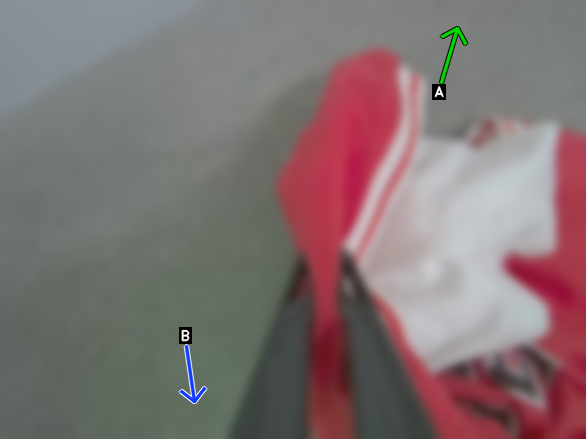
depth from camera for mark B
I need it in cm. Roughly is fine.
16 centimeters
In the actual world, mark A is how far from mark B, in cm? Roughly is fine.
30 centimeters
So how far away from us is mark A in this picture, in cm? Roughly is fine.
22 centimeters
